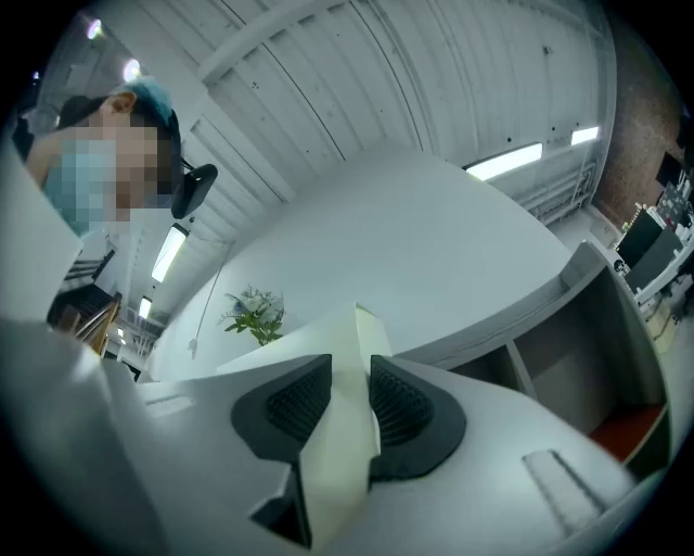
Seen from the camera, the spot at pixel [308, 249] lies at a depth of 753 mm.
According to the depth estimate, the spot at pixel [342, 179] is 1044 mm from the camera.
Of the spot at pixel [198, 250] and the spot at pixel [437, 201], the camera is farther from the spot at pixel [198, 250].
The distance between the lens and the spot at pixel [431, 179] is 605 mm.
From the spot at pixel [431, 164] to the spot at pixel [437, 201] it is 331 mm.
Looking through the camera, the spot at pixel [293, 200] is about 1322 mm away.
